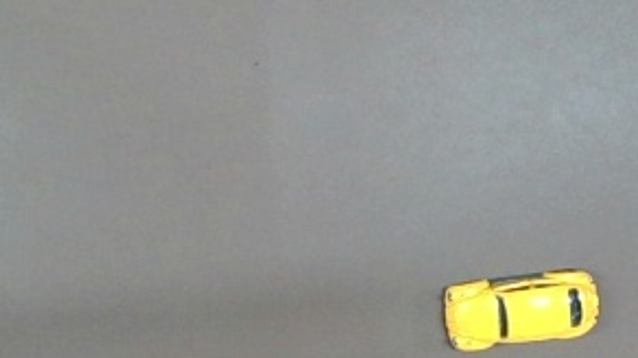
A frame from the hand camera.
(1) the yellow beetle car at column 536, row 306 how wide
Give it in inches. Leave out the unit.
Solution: 2
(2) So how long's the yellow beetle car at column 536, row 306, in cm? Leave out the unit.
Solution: 11
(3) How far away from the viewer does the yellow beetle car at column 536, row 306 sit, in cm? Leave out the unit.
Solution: 59
